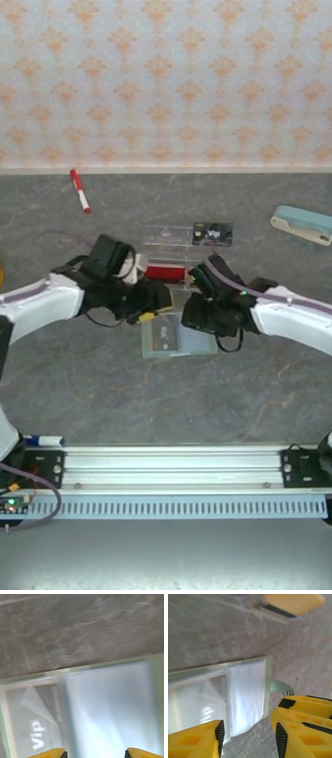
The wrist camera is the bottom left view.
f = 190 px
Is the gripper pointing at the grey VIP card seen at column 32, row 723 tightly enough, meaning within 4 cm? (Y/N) N
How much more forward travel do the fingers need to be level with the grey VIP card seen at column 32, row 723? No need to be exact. 6 cm
